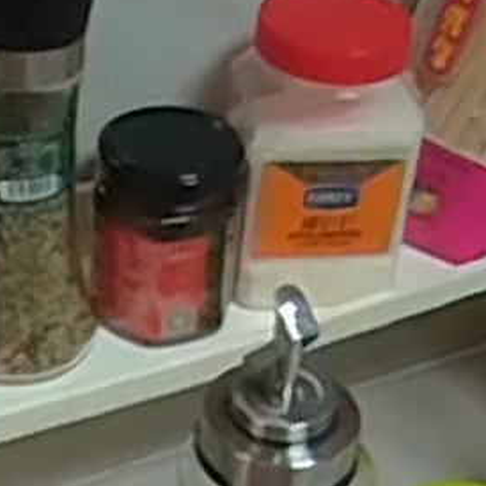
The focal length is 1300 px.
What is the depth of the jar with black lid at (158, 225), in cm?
55.2
